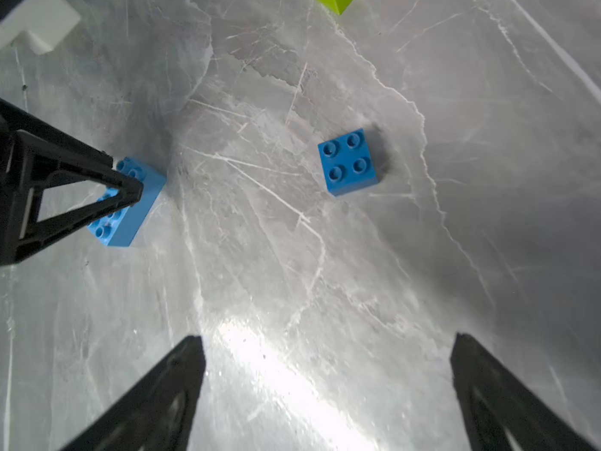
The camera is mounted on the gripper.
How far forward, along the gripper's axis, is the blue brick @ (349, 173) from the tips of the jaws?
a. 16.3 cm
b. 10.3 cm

b. 10.3 cm

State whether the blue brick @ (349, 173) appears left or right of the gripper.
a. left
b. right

b. right

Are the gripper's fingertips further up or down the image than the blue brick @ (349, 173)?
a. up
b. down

b. down

